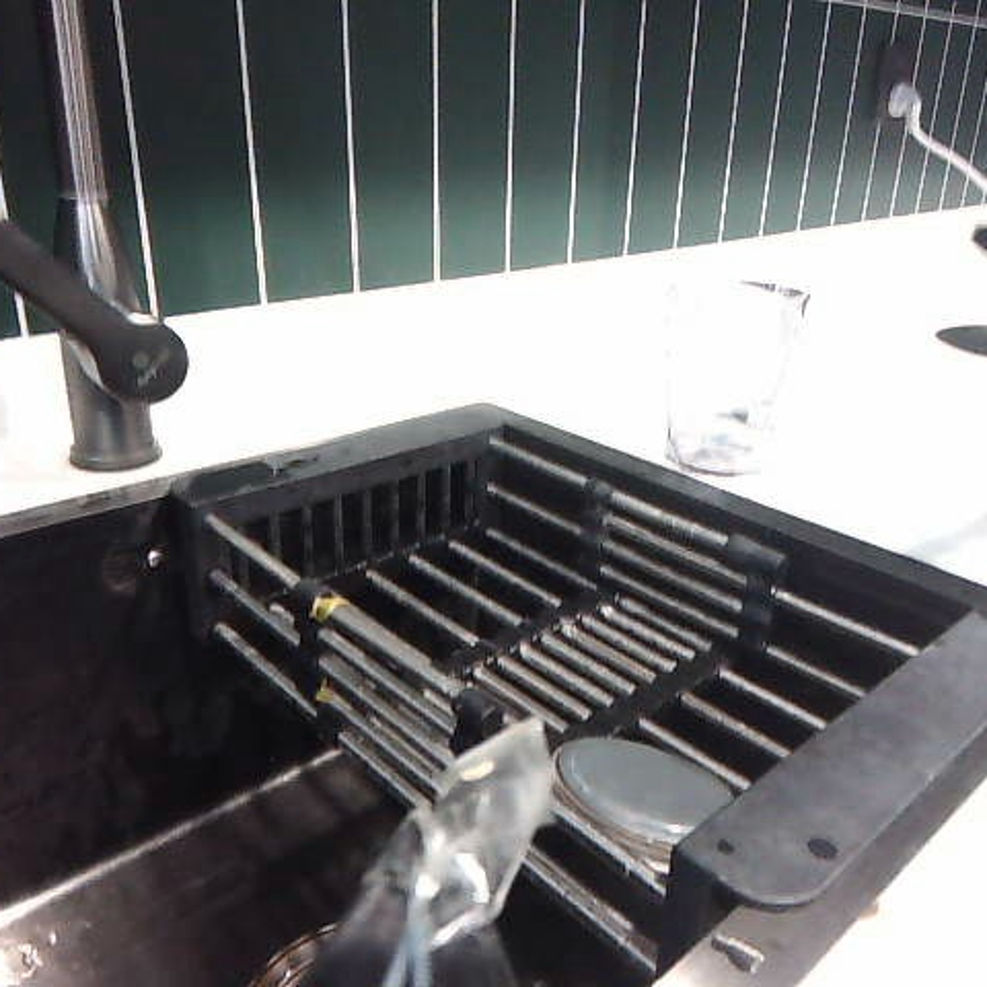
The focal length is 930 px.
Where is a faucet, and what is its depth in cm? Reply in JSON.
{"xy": [97, 309], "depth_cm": 42.7}
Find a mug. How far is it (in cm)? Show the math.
Location: (728, 375)
Edge pixels: (712, 474), (744, 279)
Span in the image = √((744 − 712)² + (474 − 279)²) = 198 px
Real span ≈ 11.1 cm
Depth = focal length × real span ÷ span in the image = 930 × 11.1 ÷ 198 = 52.1 cm
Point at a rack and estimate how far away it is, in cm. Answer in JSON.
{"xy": [519, 619], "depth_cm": 51.5}
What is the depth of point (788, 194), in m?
1.050
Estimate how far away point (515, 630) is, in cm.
50.0
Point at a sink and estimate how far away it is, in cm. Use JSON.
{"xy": [827, 813], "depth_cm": 27.8}
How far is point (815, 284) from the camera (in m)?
1.091
